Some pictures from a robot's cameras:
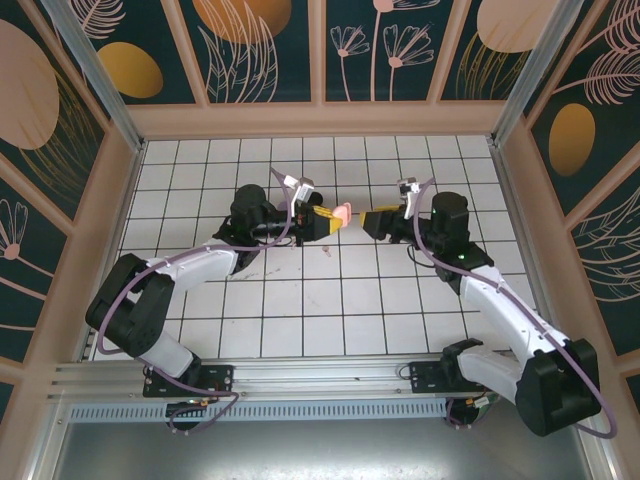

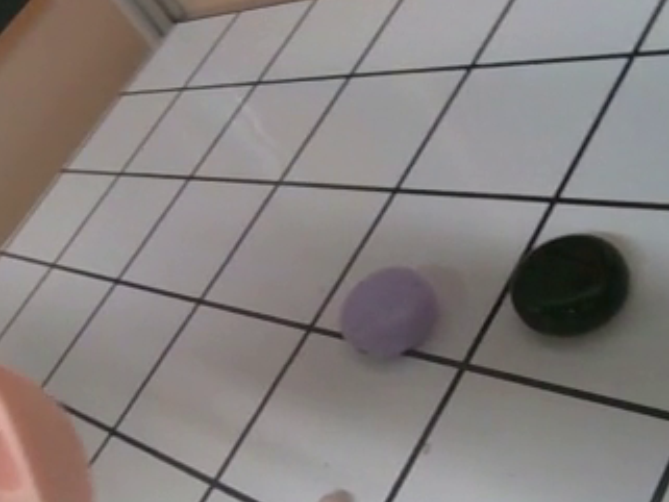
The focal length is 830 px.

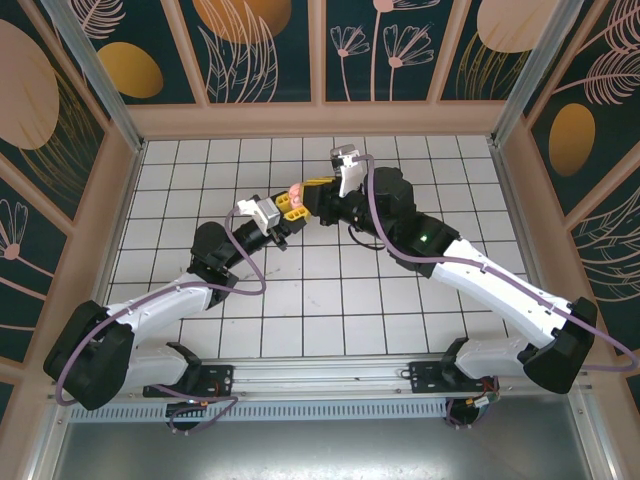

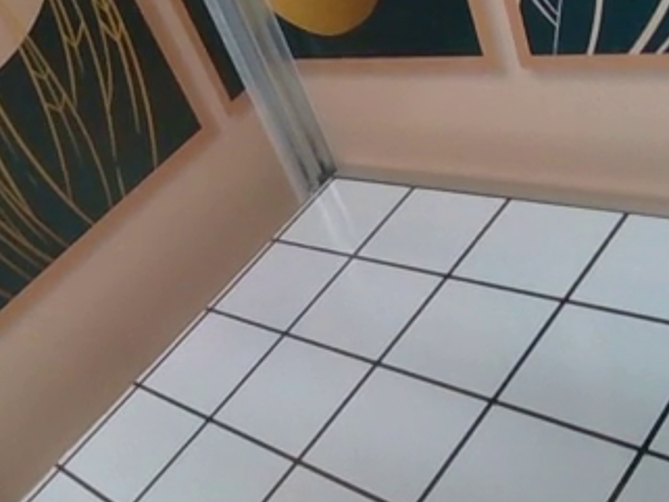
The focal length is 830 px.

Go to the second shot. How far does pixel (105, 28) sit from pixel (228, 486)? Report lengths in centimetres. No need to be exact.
61
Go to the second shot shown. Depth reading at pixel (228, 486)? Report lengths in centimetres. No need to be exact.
41
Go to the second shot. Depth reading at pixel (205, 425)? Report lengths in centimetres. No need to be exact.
45
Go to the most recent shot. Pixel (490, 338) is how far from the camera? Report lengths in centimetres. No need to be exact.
62
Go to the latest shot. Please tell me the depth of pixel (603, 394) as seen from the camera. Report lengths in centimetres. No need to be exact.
55
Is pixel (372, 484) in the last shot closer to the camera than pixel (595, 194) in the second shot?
no
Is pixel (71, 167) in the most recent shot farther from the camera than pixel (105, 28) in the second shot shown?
no
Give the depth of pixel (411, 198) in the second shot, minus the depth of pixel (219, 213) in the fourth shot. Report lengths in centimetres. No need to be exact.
-36
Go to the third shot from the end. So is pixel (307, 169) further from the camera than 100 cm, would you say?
no
